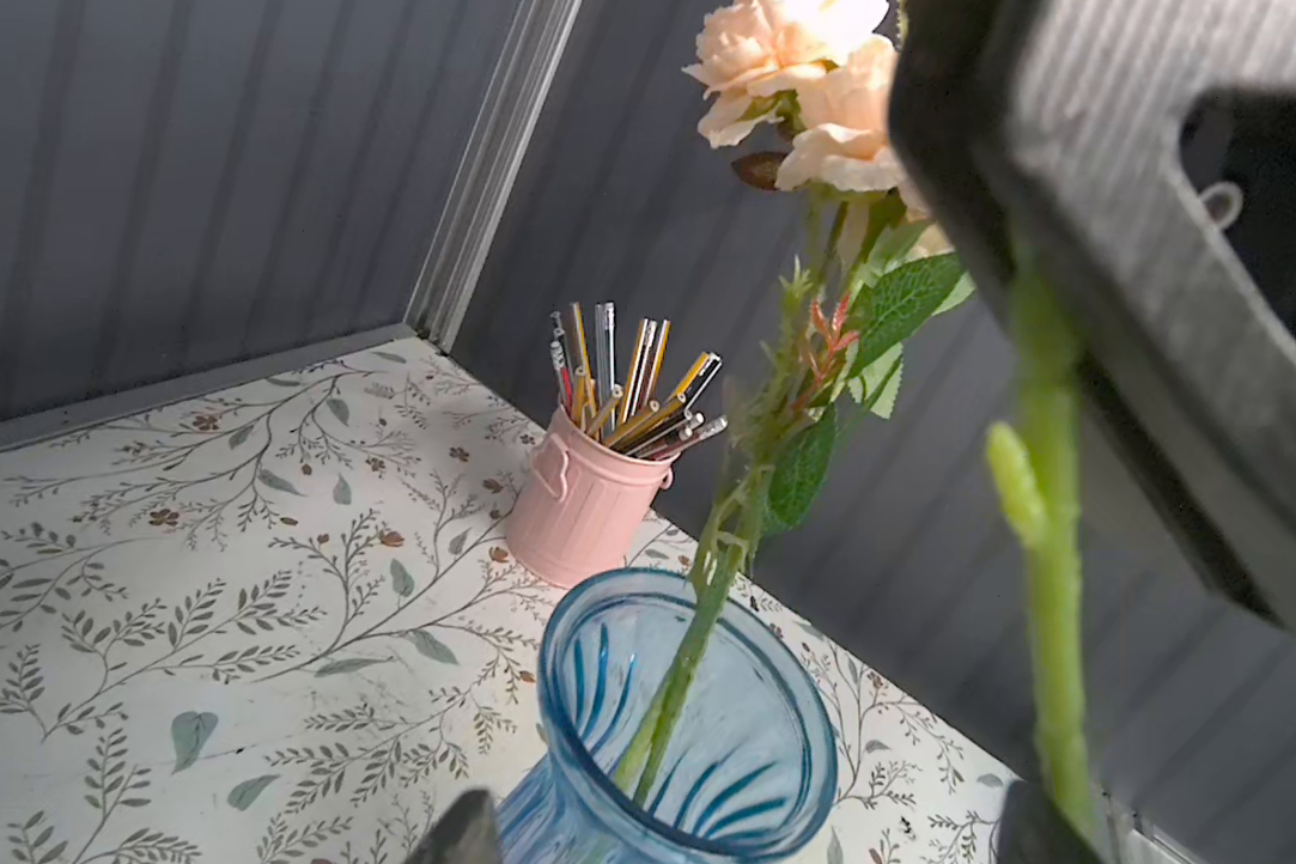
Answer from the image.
What's the grasp width for the pencil pot located at (589,491)?
It's about 8.6 cm across.
i need the depth for the pencil pot located at (589,491)
It's 55.6 cm away.
